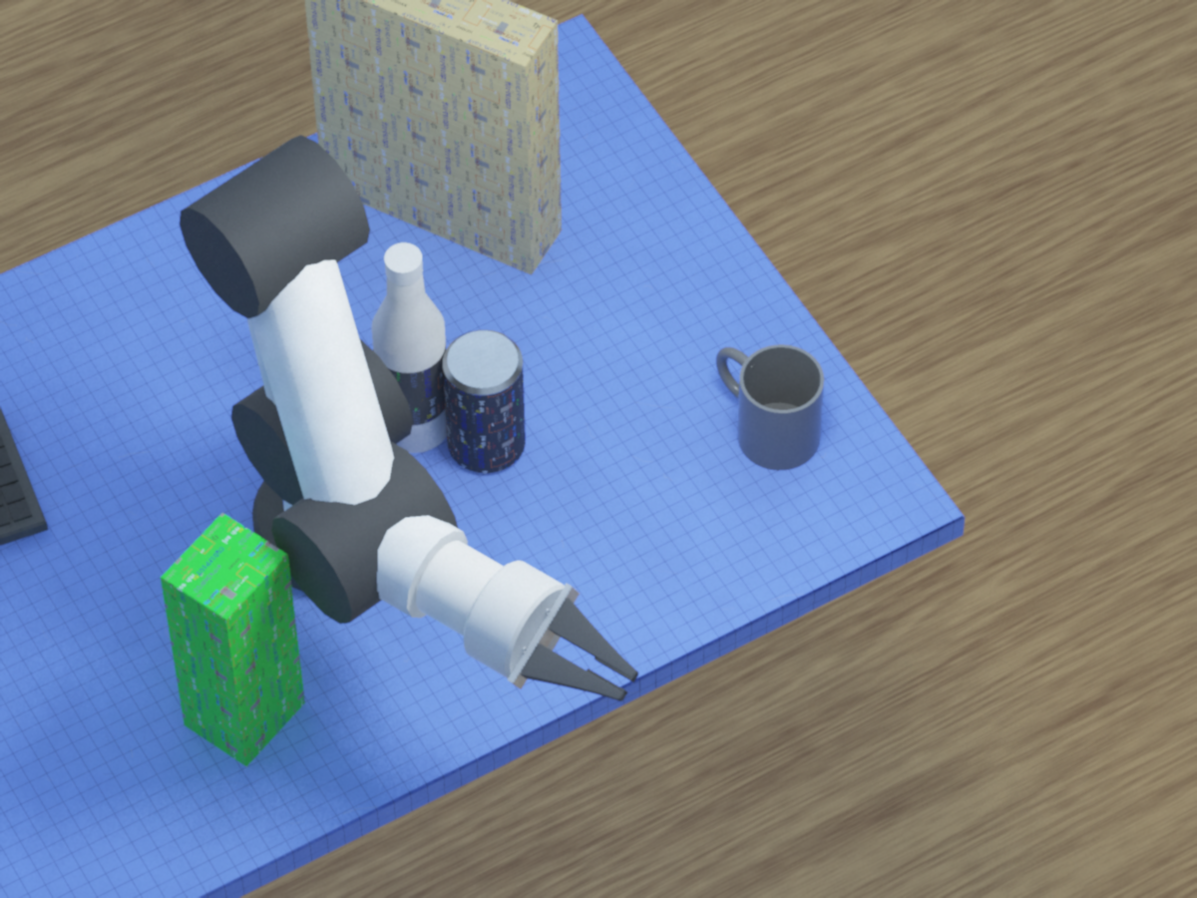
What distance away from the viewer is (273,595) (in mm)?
3340

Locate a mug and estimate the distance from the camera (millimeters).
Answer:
(776, 404), 3665 millimeters

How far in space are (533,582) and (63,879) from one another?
46.5 cm

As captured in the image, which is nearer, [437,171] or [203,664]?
[203,664]

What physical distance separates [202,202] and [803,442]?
0.606m

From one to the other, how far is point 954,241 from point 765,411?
1313mm

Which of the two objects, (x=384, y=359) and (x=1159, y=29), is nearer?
(x=384, y=359)

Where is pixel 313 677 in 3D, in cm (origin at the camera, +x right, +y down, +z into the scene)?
(-23.1, 18.6, 351.7)

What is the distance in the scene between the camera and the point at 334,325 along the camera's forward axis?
3292 millimetres

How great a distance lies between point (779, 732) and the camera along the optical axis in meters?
4.474

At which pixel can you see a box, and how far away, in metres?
(445,117), 3.630 metres

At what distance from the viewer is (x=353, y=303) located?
146.97 inches

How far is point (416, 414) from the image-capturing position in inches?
141.65

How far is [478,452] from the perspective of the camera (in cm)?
360.1

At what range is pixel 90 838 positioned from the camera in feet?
11.262

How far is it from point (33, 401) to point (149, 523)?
0.536ft

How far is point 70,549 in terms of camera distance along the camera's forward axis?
11.778ft

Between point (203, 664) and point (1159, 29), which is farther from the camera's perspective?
point (1159, 29)

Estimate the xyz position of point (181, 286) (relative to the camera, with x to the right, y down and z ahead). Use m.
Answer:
(-0.361, -0.140, 3.745)
